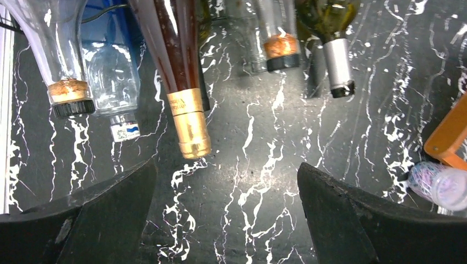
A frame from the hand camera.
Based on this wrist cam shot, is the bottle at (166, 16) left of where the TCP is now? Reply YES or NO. YES
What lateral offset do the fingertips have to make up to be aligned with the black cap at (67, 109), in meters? left by 0.119 m
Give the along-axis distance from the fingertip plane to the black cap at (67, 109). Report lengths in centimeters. 4.5 cm
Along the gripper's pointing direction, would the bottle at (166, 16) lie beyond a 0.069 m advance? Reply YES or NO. YES
